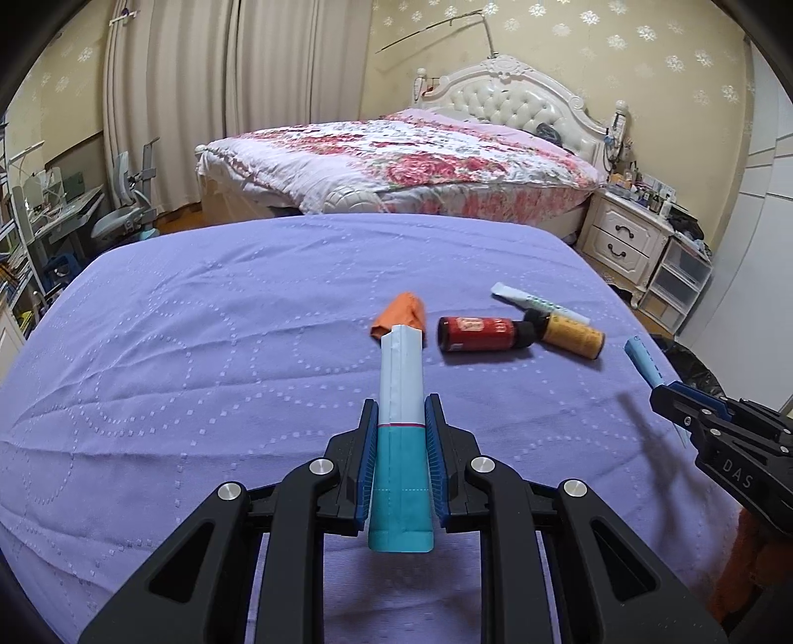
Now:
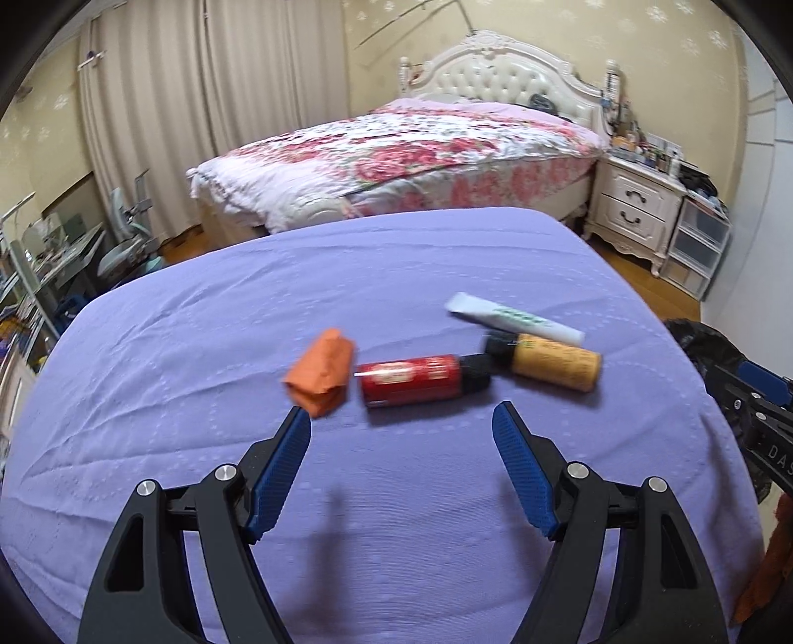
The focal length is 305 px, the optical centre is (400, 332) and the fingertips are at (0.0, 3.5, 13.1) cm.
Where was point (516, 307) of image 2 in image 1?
[541, 298]
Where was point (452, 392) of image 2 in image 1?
[507, 344]
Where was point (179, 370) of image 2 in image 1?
[246, 313]
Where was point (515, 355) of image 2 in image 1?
[548, 325]
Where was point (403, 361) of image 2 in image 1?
[474, 318]
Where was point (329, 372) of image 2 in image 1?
[414, 321]
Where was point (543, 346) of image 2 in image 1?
[566, 321]
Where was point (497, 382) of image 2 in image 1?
[533, 344]
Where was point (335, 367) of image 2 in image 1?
[418, 319]
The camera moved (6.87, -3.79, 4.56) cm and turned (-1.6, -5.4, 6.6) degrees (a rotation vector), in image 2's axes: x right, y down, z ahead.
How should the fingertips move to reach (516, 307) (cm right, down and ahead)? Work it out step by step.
Match in image 1: (541, 298)
Lens distortion: too large to triangulate
Depth ≈ 21.1 cm
Right of the camera ≈ 8.5 cm
Down from the camera ≈ -1.8 cm
Offset = (right, down, depth) - fingertips = (8.5, -1.8, 21.1) - (0.0, 3.5, 13.1) = (8.5, -5.3, 8.0) cm
Between the fingers? no
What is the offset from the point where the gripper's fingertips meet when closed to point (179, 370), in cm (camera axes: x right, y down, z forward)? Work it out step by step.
Match in image 1: (246, 313)
Lens distortion: too large to triangulate
Depth ≈ 18.9 cm
Right of the camera ≈ -17.2 cm
Down from the camera ≈ 2.9 cm
Offset = (right, down, depth) - fingertips = (-17.2, 2.9, 18.9) - (0.0, 3.5, 13.1) = (-17.2, -0.6, 5.8) cm
Between the fingers? no
